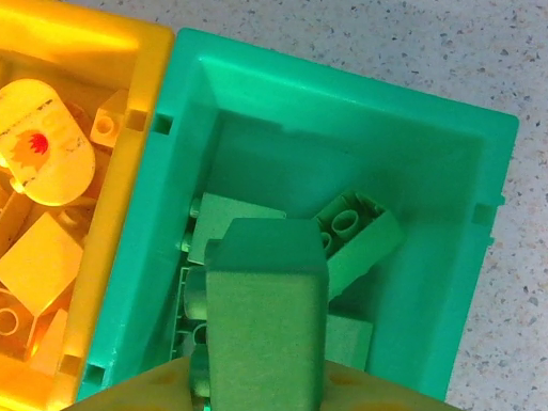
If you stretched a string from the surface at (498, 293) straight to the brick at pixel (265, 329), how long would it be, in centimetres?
Somewhere around 19.2 cm.
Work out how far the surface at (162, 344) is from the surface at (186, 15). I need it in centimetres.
About 17.4 cm apart.
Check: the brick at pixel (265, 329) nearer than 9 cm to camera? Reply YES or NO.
YES
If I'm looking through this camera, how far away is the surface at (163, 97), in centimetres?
14.4 cm.
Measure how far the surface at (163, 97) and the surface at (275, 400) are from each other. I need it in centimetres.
I get 11.0 cm.
